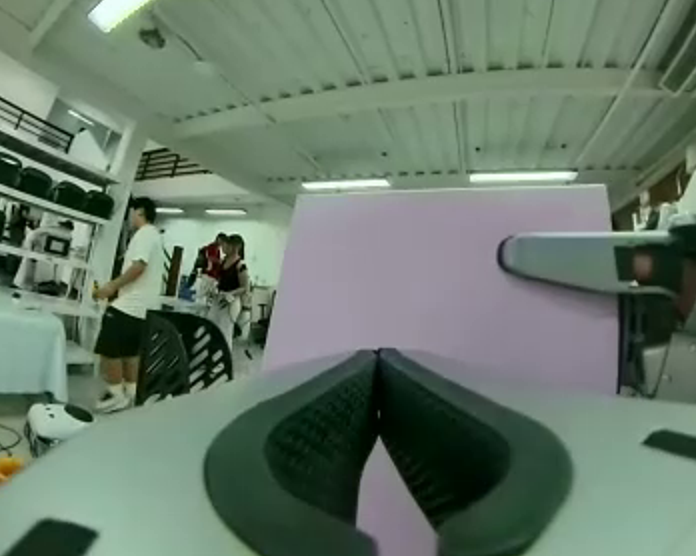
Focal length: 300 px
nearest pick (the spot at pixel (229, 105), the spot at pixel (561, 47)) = The spot at pixel (561, 47).
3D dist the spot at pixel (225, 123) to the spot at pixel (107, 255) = 1.84 m.
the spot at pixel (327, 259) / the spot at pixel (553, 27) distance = 2.32 m.
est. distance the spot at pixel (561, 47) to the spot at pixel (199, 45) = 2.82 m.
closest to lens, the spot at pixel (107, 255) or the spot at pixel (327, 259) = The spot at pixel (327, 259).
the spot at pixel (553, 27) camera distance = 1.26 m.
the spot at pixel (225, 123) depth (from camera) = 2.83 m.
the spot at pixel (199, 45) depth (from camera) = 1.85 m.
